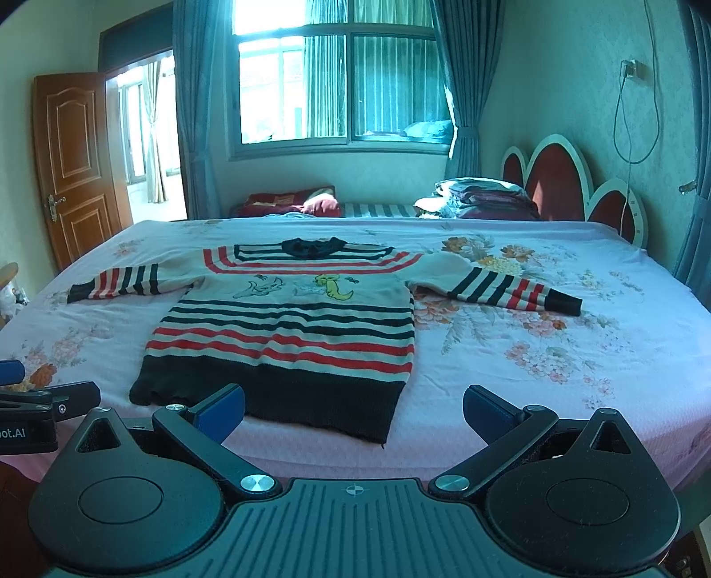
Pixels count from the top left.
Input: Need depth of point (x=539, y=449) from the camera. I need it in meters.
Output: It's roughly 0.07 metres from the lens.
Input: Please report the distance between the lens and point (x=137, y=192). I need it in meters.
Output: Looks like 3.49 metres.
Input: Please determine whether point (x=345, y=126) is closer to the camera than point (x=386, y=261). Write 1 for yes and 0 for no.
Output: 0
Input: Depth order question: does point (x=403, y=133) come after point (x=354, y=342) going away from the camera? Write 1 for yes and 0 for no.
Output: 1
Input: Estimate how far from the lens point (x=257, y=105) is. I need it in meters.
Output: Point (x=257, y=105) sits about 2.08 metres away.
